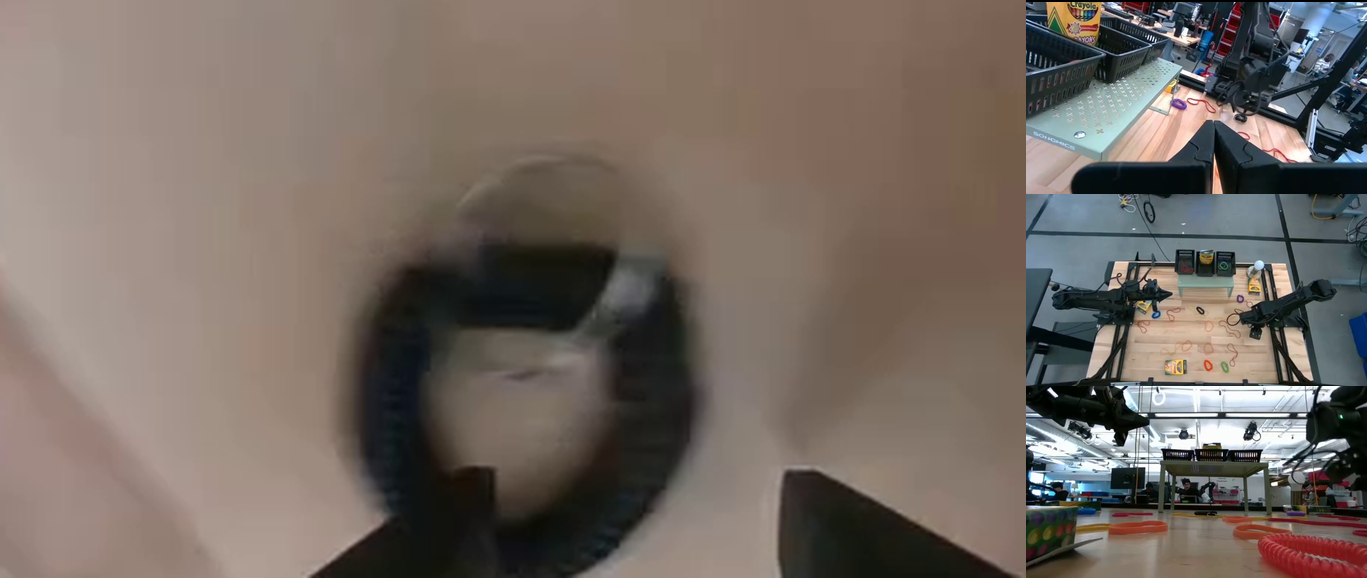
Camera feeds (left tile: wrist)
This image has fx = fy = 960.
<question>Roughly how far is the surface at (202, 139) from the surface at (642, 342) in the actual scene? Roughly is fine.</question>
<answer>57 millimetres.</answer>
<question>Which of the two, the surface at (213, 396) or the surface at (585, 105), is further from the camera?</question>
<answer>The surface at (213, 396).</answer>
<question>How far away from the viewer does the surface at (50, 449) sit? Roughly is fine.</question>
<answer>152 millimetres.</answer>
<question>Estimate, in the real 3D scene, the distance from the surface at (617, 375) to the surface at (585, 105). Roughly is fine.</question>
<answer>34 millimetres.</answer>
<question>Report the depth value at the surface at (202, 139). Roughly is fine.</question>
<answer>115 millimetres.</answer>
<question>Is the surface at (642, 342) less than 80 millimetres out from the lens? Return a boolean.</question>
<answer>False</answer>
<question>the depth at the surface at (782, 558)? Roughly is fine.</question>
<answer>105 millimetres.</answer>
